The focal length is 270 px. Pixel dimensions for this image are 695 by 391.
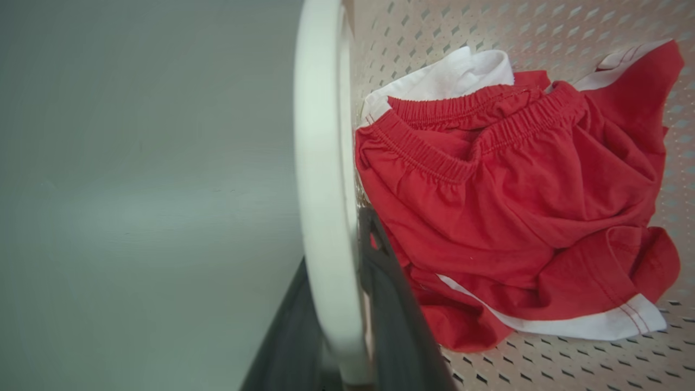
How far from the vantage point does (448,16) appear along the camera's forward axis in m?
0.15

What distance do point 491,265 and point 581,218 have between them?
59 millimetres

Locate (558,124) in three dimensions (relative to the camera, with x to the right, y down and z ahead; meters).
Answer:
(0.124, -0.050, 0.152)

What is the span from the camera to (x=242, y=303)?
249 mm

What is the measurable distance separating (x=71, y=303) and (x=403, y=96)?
383 millimetres

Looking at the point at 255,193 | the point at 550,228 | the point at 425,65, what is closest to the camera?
the point at 550,228

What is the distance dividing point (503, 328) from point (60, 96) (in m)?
0.47

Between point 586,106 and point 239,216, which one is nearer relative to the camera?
point 586,106

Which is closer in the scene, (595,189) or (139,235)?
(595,189)

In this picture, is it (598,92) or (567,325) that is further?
(598,92)

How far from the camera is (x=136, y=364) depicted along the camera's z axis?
9.94 inches

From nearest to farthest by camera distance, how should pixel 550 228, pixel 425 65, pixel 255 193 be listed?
pixel 550 228 → pixel 425 65 → pixel 255 193

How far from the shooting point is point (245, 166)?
0.26m

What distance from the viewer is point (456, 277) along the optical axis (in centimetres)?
16.6

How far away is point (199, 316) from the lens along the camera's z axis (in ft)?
0.83

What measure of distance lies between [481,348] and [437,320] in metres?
0.03

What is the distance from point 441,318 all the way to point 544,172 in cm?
10.6

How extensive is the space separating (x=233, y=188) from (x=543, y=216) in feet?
0.82

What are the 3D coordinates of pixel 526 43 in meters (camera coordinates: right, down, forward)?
(0.122, -0.114, 0.175)

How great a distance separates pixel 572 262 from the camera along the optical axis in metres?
0.16

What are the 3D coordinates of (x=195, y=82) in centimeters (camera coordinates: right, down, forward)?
(-15.5, -12.8, 26.0)

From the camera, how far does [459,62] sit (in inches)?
6.84

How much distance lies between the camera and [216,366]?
0.24 metres
